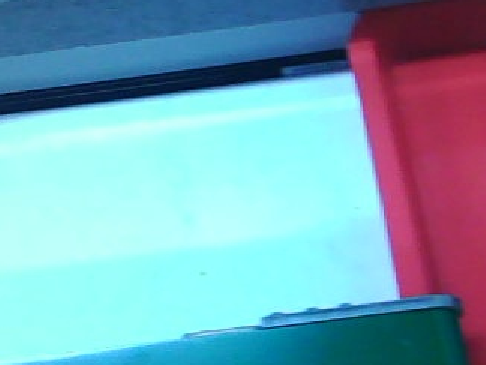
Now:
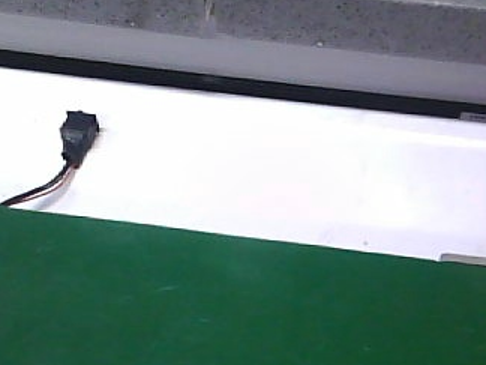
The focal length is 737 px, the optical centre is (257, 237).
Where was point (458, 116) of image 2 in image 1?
[279, 73]
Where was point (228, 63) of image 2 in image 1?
out of view
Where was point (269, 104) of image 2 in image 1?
[57, 117]
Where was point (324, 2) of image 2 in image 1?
[58, 3]
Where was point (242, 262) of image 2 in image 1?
out of view
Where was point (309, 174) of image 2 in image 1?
[118, 201]
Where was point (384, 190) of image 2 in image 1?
[206, 198]
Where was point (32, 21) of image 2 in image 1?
out of view
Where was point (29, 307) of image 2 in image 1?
out of view
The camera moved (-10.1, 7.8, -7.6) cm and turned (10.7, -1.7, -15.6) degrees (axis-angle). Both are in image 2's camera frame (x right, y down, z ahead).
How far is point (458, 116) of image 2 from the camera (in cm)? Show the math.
Same point in image 1: (279, 73)
Lens distortion: small
Without the rotation = (279, 73) rotated by (-10.7, 1.7, 15.6) degrees = (324, 226)
Disparity in x = 324 - 458 = -134 px
Pixels from centre = 324 - 257 = 67 px
Depth = (focal length × move right - pixels from centre × move ahead) / disparity = (737 × (-10.1) - 67 × (-7.6)) / (-134) = (-7443.7 - (-509.2)) / (-134) = -6934.5 / (-134) = 51.8 cm
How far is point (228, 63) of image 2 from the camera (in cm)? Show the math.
Same point in image 1: out of view, so can't triangulate
Depth by eye ≈ 51.9 cm
